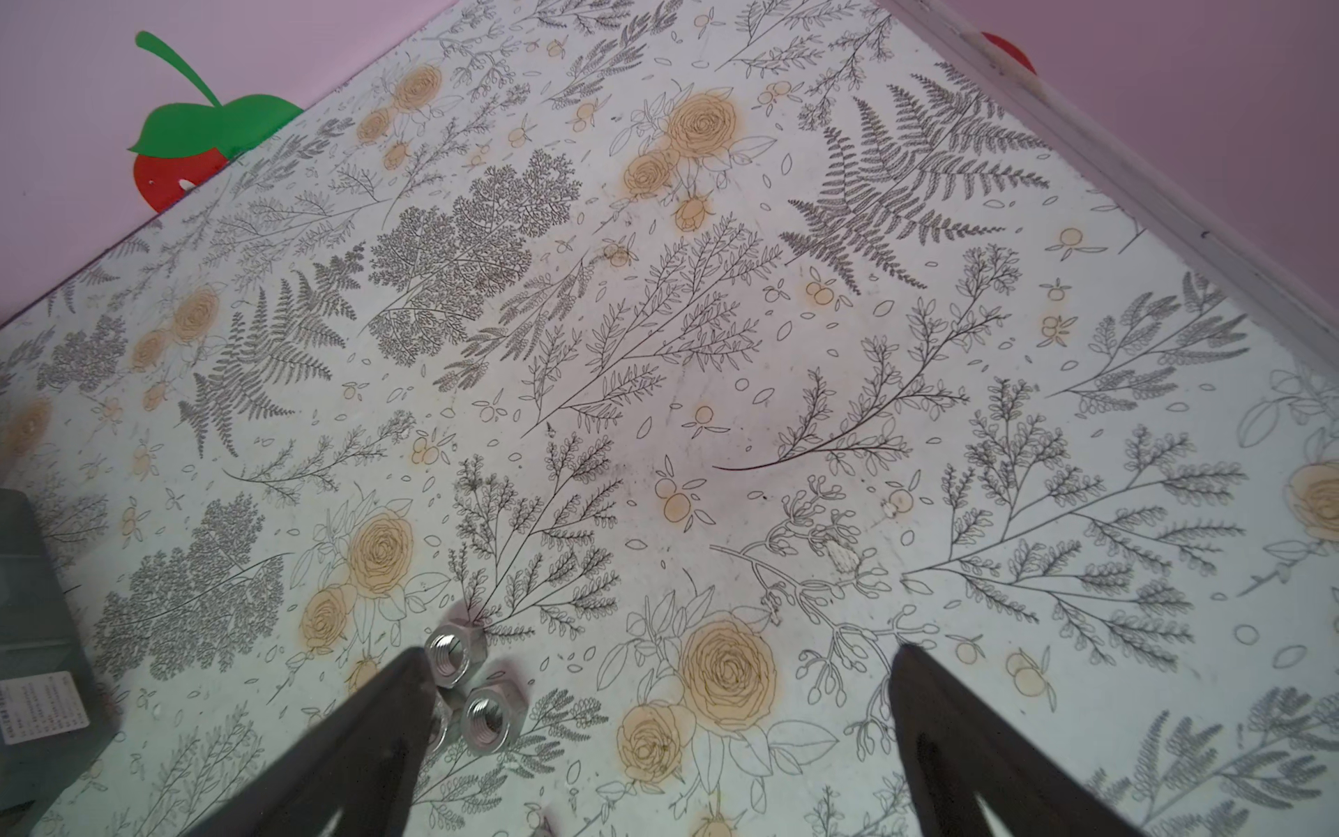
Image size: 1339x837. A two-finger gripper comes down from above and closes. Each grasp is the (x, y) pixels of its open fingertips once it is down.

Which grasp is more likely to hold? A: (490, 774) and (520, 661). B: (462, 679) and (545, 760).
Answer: A

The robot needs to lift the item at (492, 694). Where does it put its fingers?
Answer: [[492, 773], [504, 662]]

